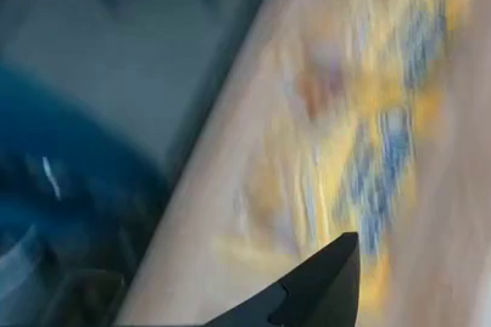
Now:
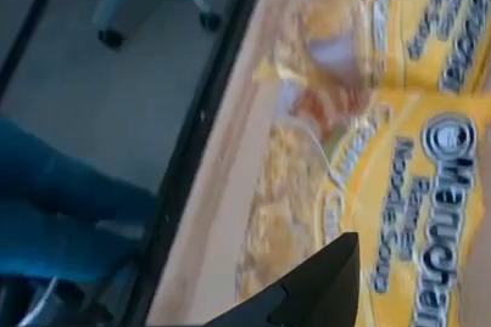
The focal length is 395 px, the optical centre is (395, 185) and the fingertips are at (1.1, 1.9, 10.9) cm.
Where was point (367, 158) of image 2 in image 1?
[338, 132]
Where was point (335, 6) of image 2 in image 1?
[329, 20]
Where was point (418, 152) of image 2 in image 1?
[373, 130]
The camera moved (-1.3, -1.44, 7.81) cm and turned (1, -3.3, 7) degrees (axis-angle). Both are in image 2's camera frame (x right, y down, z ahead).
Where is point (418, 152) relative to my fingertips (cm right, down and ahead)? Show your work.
In image 1: (373, 130)
Lens distortion: small
Corrected for the turn = (373, 130) rotated by (-1, 3.3, -7) degrees = (390, 139)
Shift in x = 390 - 418 = -28 px
Pixels from centre = 390 - 395 = -5 px
Depth = (focal length · move right - pixels from centre · move ahead) / shift = (395 · (-1.3) - (-5) · 7.81) / (-28) = (-513.5 - (-39.05)) / (-28) = -474.45 / (-28) = 16.9 cm
Right of the camera = (x - centre x) · depth / focal length = (418 - 395) · 16.9 / 395 = 1.0 cm
Down from the camera = (y - centre y) · depth / focal length = (152 - 185) · 16.9 / 395 = -1.4 cm
From the fingertips = (right, down, depth) - fingertips = (1.0, -1.4, 16.9) - (1.1, 1.9, 10.9) = (-0.1, -3.3, 6.0) cm
Between the fingers? no
